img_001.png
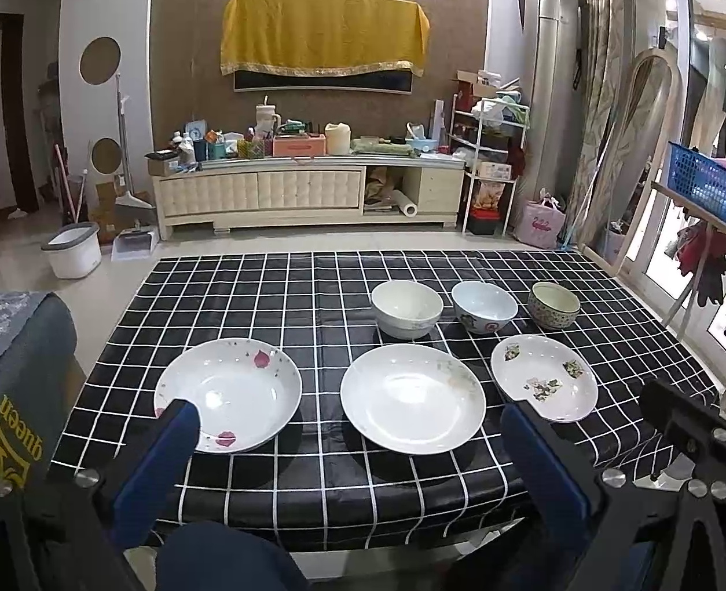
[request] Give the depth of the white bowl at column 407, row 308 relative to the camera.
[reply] The white bowl at column 407, row 308 sits 58.7 cm from the camera.
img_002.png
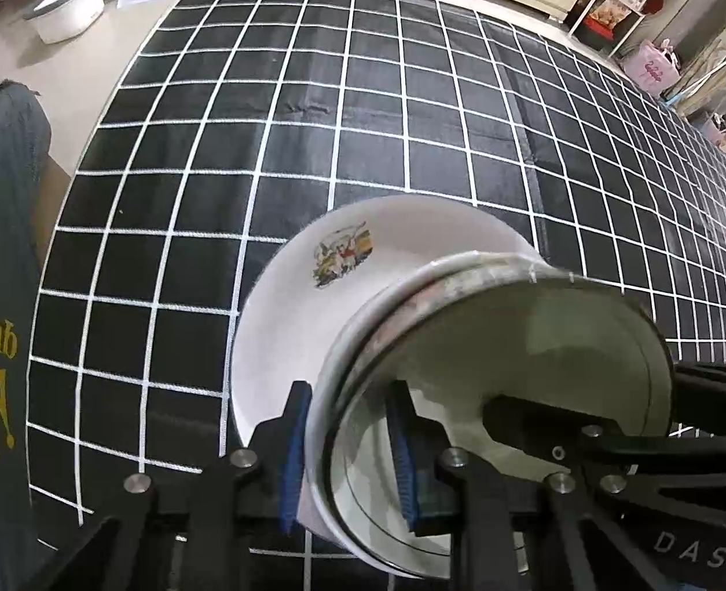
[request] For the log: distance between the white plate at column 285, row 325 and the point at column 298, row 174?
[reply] The point at column 298, row 174 lies at a distance from the white plate at column 285, row 325 of about 11.4 cm.
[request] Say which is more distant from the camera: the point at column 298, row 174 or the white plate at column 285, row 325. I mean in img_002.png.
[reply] When the point at column 298, row 174 and the white plate at column 285, row 325 are compared by camera distance, the farther is the point at column 298, row 174.
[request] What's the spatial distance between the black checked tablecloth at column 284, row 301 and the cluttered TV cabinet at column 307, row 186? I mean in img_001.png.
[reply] Going straight from the black checked tablecloth at column 284, row 301 to the cluttered TV cabinet at column 307, row 186 covers 132.7 cm.
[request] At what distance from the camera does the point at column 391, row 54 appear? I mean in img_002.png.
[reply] Looking through the camera, the point at column 391, row 54 is about 27.2 cm away.
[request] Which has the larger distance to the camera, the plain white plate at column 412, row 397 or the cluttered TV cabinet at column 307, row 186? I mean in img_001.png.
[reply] Comparing the cluttered TV cabinet at column 307, row 186 and the plain white plate at column 412, row 397, the more distant object is the cluttered TV cabinet.
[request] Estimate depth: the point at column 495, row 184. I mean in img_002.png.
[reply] The point at column 495, row 184 sits 25.0 cm from the camera.
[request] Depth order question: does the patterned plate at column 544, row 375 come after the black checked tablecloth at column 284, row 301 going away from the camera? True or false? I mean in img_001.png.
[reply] false
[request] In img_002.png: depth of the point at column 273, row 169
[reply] The depth of the point at column 273, row 169 is 22.1 cm.
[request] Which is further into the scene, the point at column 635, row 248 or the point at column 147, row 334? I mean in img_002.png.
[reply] Of the pair the point at column 635, row 248 and the point at column 147, row 334, the one farther out is the point at column 635, row 248.
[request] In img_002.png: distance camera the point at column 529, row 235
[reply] As far as I can tell, the point at column 529, row 235 is 24.4 cm from the camera.
